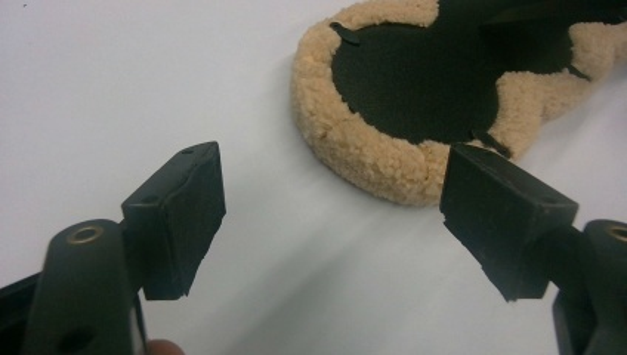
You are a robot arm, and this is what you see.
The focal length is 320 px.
From the camera's viewpoint, the closer of the surface at column 114, row 42 and the surface at column 305, row 232 is the surface at column 305, row 232.
From the camera's viewpoint, the closer of the surface at column 218, row 52 and the surface at column 515, row 187 is the surface at column 515, row 187.
From the camera's viewpoint, the closer of the surface at column 206, row 59 and the surface at column 349, row 252 is the surface at column 349, row 252.
Along the camera's viewing axis, the surface at column 587, row 185 is 18.2 cm out.
The Euclidean distance from the surface at column 218, row 52 to the surface at column 515, row 187 measures 18.7 cm.
The segment joining the surface at column 305, row 232 and the surface at column 114, row 42 has a length of 17.1 cm.
Between the surface at column 206, row 59 and the surface at column 349, row 252, the distance is 14.7 cm.
